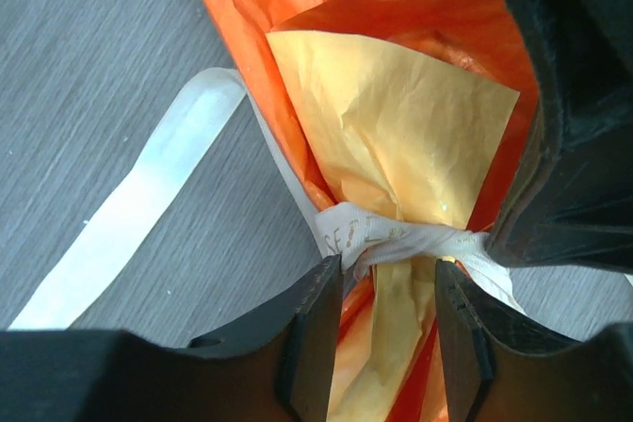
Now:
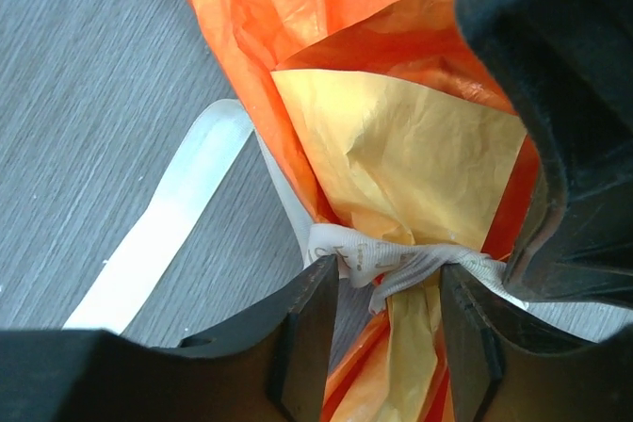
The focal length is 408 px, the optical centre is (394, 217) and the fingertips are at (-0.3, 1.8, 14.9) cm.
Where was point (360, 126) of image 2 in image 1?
[356, 89]
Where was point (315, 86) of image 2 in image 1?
[311, 46]
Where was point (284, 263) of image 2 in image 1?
[270, 230]
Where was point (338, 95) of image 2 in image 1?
[335, 56]
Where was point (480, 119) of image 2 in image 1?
[473, 87]
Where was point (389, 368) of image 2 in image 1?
[371, 334]
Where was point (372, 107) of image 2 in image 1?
[369, 70]
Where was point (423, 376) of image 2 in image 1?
[406, 344]
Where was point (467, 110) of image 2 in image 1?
[461, 78]
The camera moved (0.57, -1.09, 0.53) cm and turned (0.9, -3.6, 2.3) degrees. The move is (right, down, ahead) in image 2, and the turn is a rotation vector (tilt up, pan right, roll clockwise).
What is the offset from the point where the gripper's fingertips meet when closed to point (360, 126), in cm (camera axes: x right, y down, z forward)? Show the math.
Match in image 1: (356, 89)
Lens distortion: small
With the camera's turn undone = (356, 89) rotated by (-0.9, 3.6, -2.3) degrees = (377, 98)
Shift in y = 98 − 126 = -28 px
Pixels from centre = 98 − 217 = -119 px
Depth = (focal length × move down − pixels from centre × move ahead) / shift = (408 × (-1.09) − (-119) × 0.53) / (-28) = (-444.72 − (-63.07)) / (-28) = -381.65 / (-28) = 13.6 cm
Right of the camera = (x − centre x) × depth / focal length = (360 − 394) × 13.6 / 408 = -1.1 cm
Down from the camera = (y − centre y) × depth / focal length = (126 − 217) × 13.6 / 408 = -3.0 cm
From the fingertips = (right, down, depth) − fingertips = (-1.1, -3.0, 13.6) − (-0.3, 1.8, 14.9) = (-0.8, -4.8, -1.3) cm
Is that point where the fingertips would close? no
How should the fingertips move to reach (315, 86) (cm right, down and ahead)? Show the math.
Match in image 1: (311, 46)
Lens distortion: small
With the camera's turn undone = (311, 46) rotated by (-0.9, 3.6, -2.3) degrees = (331, 58)
Shift in y = 58 − 86 = -28 px
Pixels from centre = 58 − 217 = -159 px
Depth = (focal length × move down − pixels from centre × move ahead) / shift = (408 × (-1.09) − (-159) × 0.53) / (-28) = (-444.72 − (-84.27)) / (-28) = -360.45 / (-28) = 12.9 cm
Right of the camera = (x − centre x) × depth / focal length = (315 − 394) × 12.9 / 408 = -2.5 cm
Down from the camera = (y − centre y) × depth / focal length = (86 − 217) × 12.9 / 408 = -4.1 cm
From the fingertips = (right, down, depth) − fingertips = (-2.5, -4.1, 12.9) − (-0.3, 1.8, 14.9) = (-2.2, -5.9, -2.0) cm
Is that point where the fingertips would close? no
